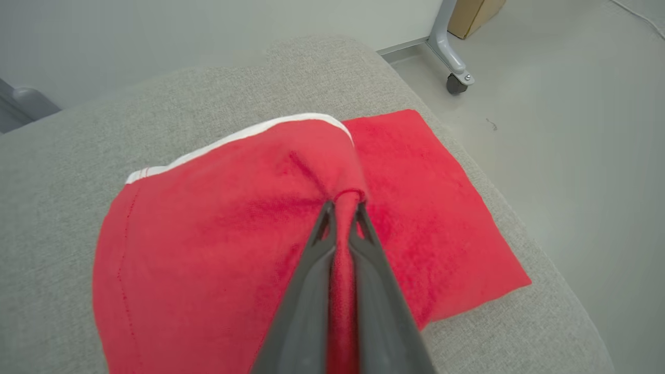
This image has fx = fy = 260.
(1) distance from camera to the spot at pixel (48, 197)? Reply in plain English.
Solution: Maybe 7.4 inches.
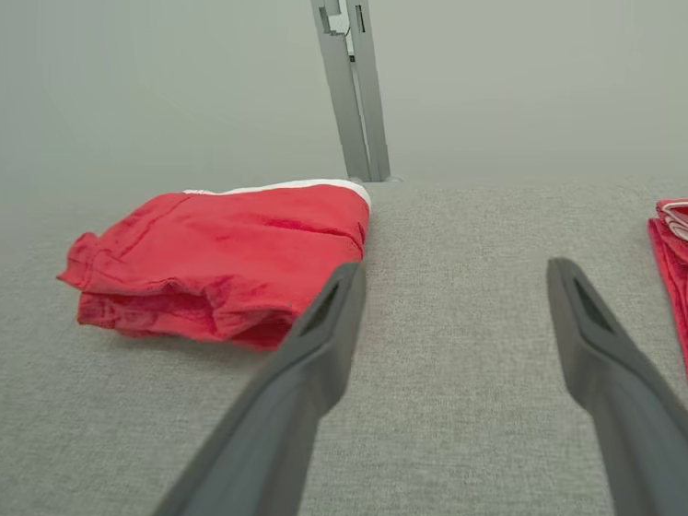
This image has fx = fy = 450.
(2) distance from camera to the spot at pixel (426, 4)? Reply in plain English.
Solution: Maybe 23.7 inches.
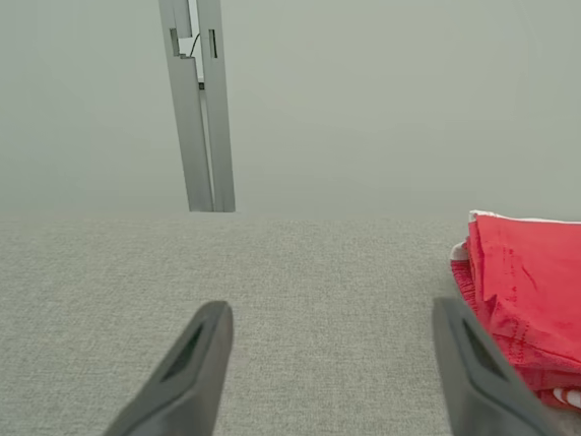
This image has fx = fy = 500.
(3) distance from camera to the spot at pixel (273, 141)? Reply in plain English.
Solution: Maybe 30.0 inches.
